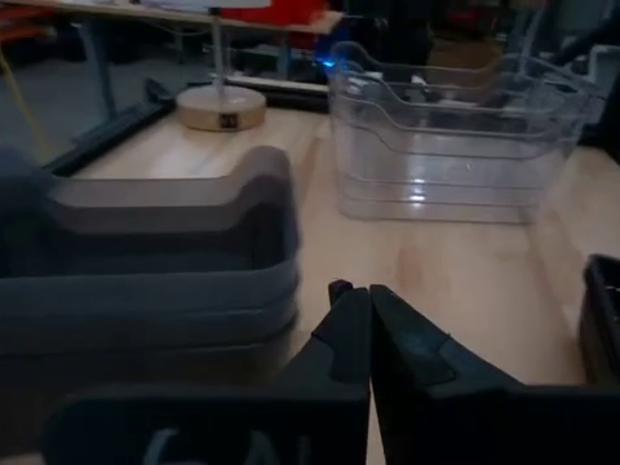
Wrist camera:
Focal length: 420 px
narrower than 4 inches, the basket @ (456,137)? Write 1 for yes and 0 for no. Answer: 0
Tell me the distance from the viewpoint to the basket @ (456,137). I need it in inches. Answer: ~16.1 inches.
